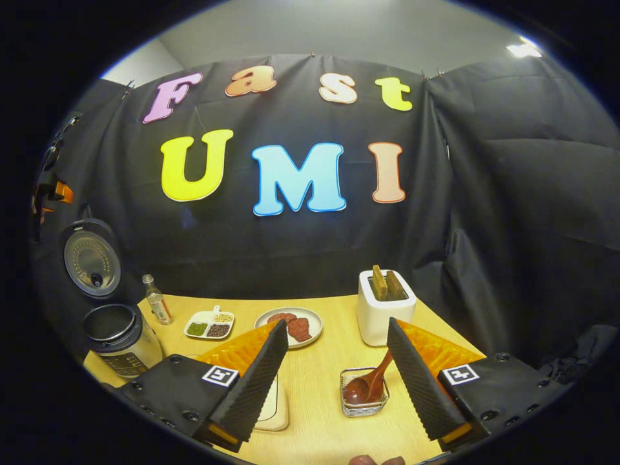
Input: Checking: how far is the surface at (258, 257) from my camera right now? Measure in mm.
Output: 768 mm.
Input: Can you measure the surface at (175, 318) to the surface at (374, 239)? Measure in mm.
Output: 870 mm.
Input: Find a wall. Give the pixel, then the depth in mm.
Output: (504, 226), 545 mm
